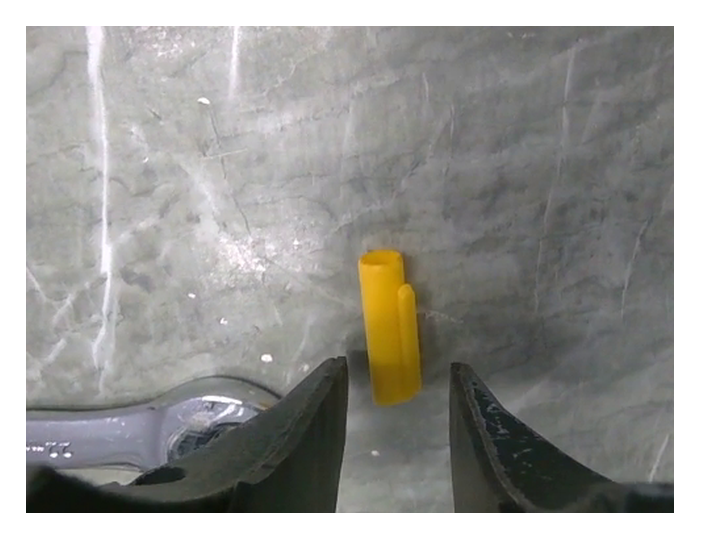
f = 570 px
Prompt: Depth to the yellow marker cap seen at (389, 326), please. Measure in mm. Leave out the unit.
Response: 144

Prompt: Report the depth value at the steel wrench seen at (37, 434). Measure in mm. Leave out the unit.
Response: 165

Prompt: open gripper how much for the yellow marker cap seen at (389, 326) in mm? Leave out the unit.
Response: 13

